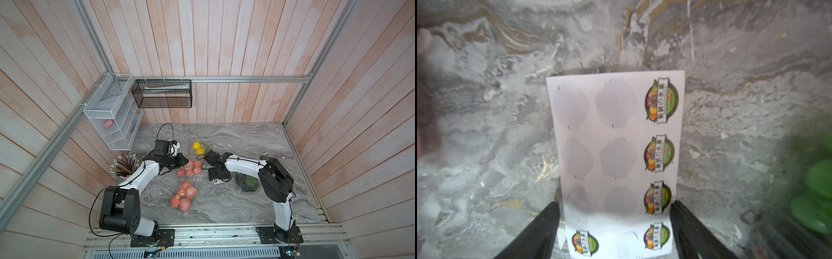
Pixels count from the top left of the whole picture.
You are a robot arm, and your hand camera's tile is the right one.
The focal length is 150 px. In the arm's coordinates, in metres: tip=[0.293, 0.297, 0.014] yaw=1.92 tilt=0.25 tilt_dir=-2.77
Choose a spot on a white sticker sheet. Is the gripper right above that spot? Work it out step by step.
White sticker sheet: at (617, 157)
Spot straight below the gripper: (617, 210)
Error right in the picture ≈ 0.000 m
Error up in the picture ≈ 0.035 m
Picture right, in the arm's axes = (cos(yaw), sin(yaw)) = (cos(1.92), sin(1.92)) = (-0.342, 0.940)
Picture up, in the arm's axes = (-sin(yaw), cos(yaw)) = (-0.940, -0.342)
Move = error right * picture right + error up * picture up = 0.000 * (-0.342, 0.940) + 0.035 * (-0.940, -0.342) = (-0.033, -0.012) m
Target = tip + move = (0.293, 0.297) + (-0.033, -0.012) = (0.260, 0.285) m
Distance to move = sqrt((-0.033)^2 + (-0.012)^2) = 0.035 m
Lined up (within 0.02 m)? 0.035 >= 0.02, so no
